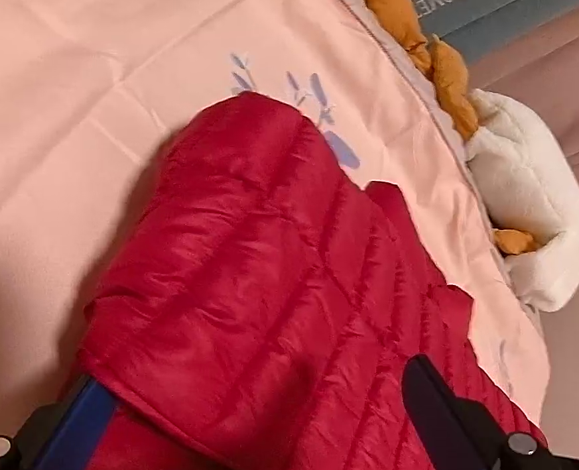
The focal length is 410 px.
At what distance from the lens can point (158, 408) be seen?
0.317 feet

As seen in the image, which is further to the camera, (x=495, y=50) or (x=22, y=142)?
(x=495, y=50)

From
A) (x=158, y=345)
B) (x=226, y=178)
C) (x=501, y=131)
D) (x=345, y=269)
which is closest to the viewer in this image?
(x=158, y=345)

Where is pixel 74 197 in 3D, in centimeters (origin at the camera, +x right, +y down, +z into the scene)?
(-7.5, -1.4, 12.7)

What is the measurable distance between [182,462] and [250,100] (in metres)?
0.15

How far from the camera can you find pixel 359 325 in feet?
0.59

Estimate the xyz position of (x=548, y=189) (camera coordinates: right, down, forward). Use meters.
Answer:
(0.481, -0.088, 0.630)

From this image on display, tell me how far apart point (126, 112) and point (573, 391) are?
1.34 metres

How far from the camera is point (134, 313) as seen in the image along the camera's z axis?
10.5cm

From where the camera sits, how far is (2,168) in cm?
10.5

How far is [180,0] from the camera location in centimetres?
23.4

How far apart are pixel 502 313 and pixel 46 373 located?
2.341ft

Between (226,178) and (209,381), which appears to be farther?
(226,178)

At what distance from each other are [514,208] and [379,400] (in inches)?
24.62

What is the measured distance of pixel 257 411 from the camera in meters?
0.12

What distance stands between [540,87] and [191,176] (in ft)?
3.98

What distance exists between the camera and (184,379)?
10.5cm

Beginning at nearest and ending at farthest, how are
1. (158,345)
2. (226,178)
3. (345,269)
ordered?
1. (158,345)
2. (226,178)
3. (345,269)

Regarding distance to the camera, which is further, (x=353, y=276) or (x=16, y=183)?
(x=353, y=276)

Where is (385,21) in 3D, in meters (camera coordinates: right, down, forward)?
(0.175, -0.381, 0.634)

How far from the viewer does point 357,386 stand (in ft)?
0.53

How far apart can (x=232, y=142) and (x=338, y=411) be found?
4.52 inches

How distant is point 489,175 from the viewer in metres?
0.65
